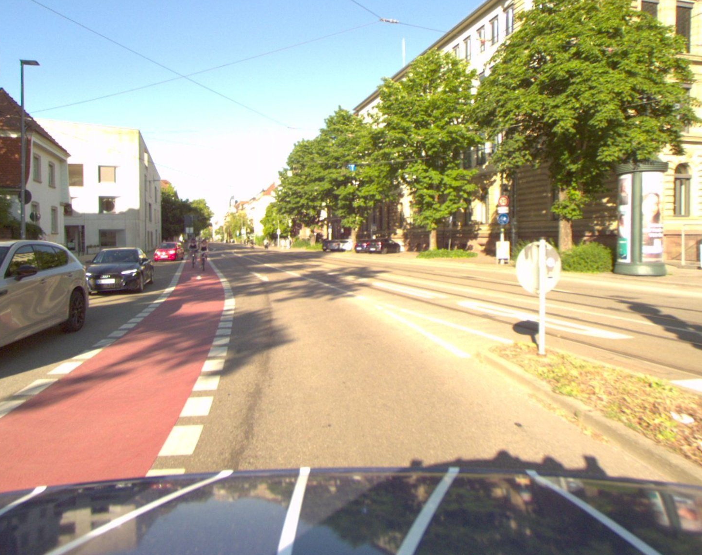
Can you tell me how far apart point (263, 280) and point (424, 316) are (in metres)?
9.44

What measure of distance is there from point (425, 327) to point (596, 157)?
15.0 m

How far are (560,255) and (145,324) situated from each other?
18203mm

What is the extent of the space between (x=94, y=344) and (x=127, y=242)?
43459 mm

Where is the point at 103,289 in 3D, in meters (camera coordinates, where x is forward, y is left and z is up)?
(12.23, 7.27, -0.35)

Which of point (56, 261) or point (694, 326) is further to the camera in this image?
point (694, 326)

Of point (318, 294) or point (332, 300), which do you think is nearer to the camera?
point (332, 300)

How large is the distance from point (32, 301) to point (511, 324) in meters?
8.09

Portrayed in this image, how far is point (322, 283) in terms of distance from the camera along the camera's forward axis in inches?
629

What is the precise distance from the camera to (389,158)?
1166 inches

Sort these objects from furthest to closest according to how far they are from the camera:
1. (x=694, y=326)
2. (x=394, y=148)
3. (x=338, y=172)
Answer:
(x=338, y=172) → (x=394, y=148) → (x=694, y=326)

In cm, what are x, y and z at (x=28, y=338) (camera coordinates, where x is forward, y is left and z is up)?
(594, 465, -89)

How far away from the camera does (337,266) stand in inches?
979

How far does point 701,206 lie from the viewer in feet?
88.1

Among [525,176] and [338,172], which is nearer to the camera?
[525,176]

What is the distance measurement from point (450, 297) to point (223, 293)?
686cm

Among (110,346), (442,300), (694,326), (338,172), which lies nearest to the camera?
(110,346)

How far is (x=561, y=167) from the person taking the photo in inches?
819

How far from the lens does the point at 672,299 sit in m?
12.6

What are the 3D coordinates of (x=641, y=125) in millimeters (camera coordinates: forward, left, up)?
(19483, -12030, 6451)

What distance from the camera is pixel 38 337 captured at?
6.30 meters

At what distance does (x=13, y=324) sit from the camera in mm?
5651

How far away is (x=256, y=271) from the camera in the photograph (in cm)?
2212
